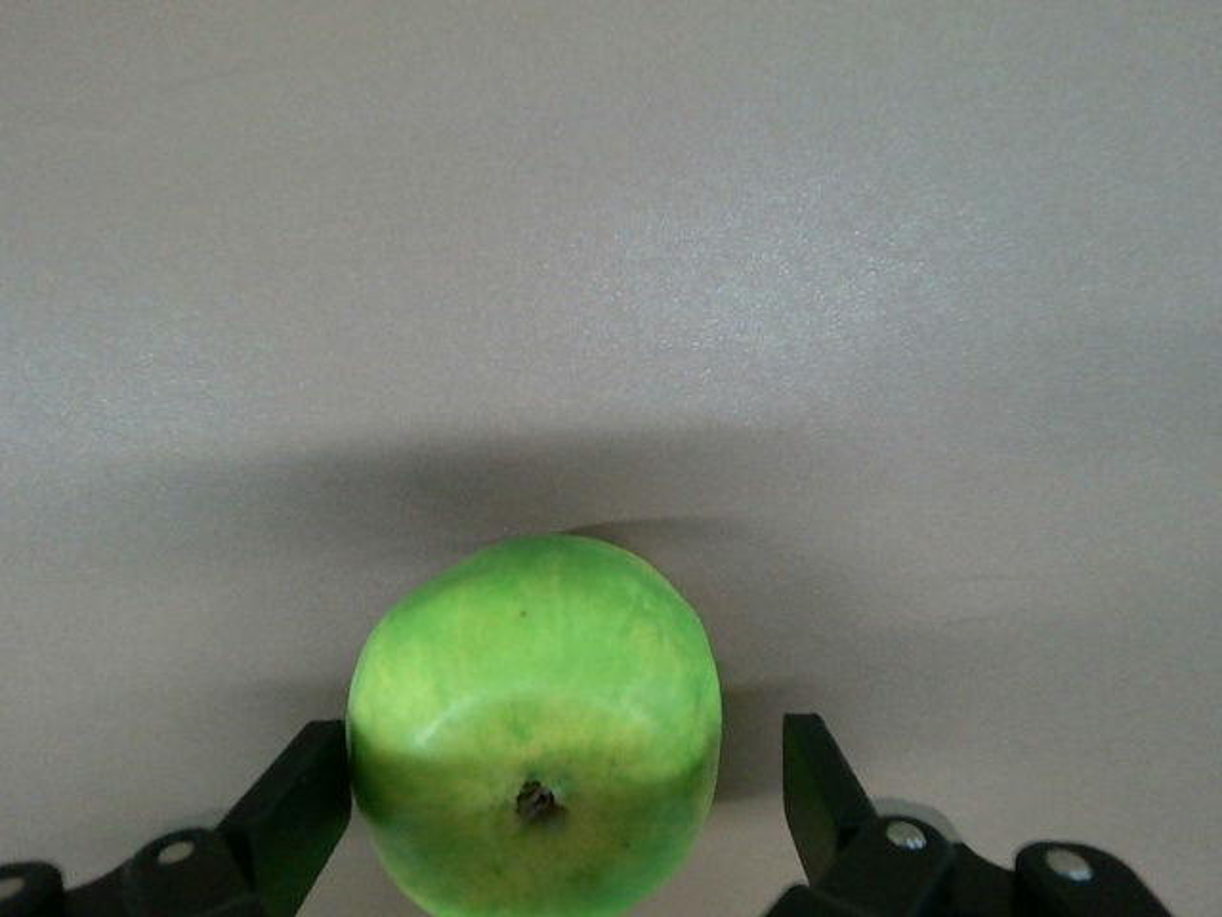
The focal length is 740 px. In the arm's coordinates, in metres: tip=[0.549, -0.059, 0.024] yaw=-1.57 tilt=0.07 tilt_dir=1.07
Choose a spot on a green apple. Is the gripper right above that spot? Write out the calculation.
Green apple: at (535, 755)
Where the gripper would land: (566, 730)
Offset right in the image ≈ -0.002 m
Offset up in the image ≈ 0.010 m (as if seen from straight overhead; perspective puts the point's pixel below the landing spot)
Image right, in the arm's axes = (cos(yaw), sin(yaw)) = (cos(-1.57), sin(-1.57)) = (0.001, -1.000)
Image up, in the arm's axes = (-sin(yaw), cos(yaw)) = (1.000, 0.001)
Move = offset right * image right + offset up * image up = -0.002 * (0.001, -1.000) + 0.010 * (1.000, 0.001) = (0.010, 0.002) m
New position = tip + move = (0.549, -0.059) + (0.010, 0.002) = (0.559, -0.057) m
Length of the move = sqrt(0.010^2 + 0.002^2) = 0.010 m
Lined up (within 0.02 m)? 0.010 < 0.02, so yes
